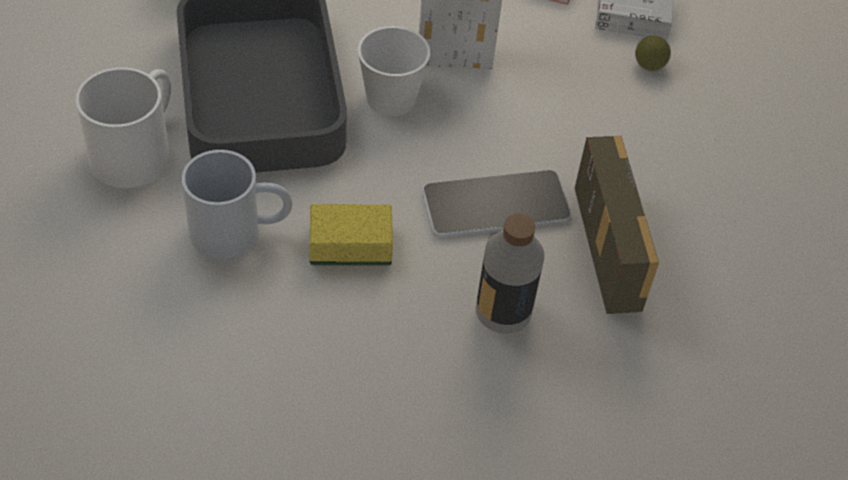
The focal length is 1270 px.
> So how far away from us is the bin located at <262, 81> in this picture? Give it in centimetres.
Approx. 149 cm.
> Camera distance of the mug located at <132, 142>? Give it in centimetres.
Approx. 133 cm.
> From where the camera is, is the point at <510, 276> the more distant one compared to the point at <452, 93>? Return a boolean.
False
> If you measured straight from the sponge located at <351, 234> to the mug located at <132, 142> with a ruler, what would you get? Give it in centimetres.
Approx. 25 cm.
> I want to know how far the sponge located at <351, 234> is from the camera. Give it in centimetres.
Approx. 131 cm.
